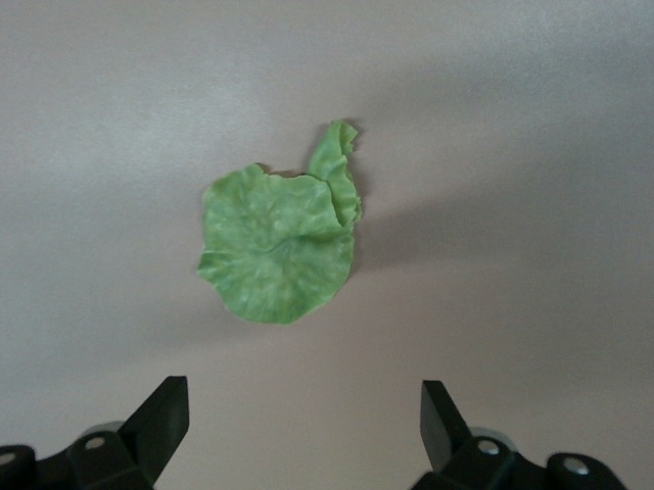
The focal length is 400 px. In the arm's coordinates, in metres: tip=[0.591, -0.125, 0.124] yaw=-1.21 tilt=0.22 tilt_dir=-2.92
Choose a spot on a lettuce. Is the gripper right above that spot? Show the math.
Lettuce: at (278, 246)
Spot straight below the gripper: (319, 289)
Error right in the image ≈ -0.026 m
Error up in the image ≈ 0.032 m
Image right, in the arm's axes = (cos(yaw), sin(yaw)) = (cos(-1.21), sin(-1.21)) = (0.353, -0.936)
Image up, in the arm's axes = (-sin(yaw), cos(yaw)) = (0.936, 0.353)
Move = error right × image right + error up × image up = -0.026 × (0.353, -0.936) + 0.032 × (0.936, 0.353) = (0.021, 0.036) m
Goal = tip + move = (0.591, -0.125) + (0.021, 0.036) = (0.612, -0.089) m
Distance to move = √(0.021² + 0.036²) = 0.042 m
Lined up (within 0.02 m)? 0.042 ≥ 0.02, so no
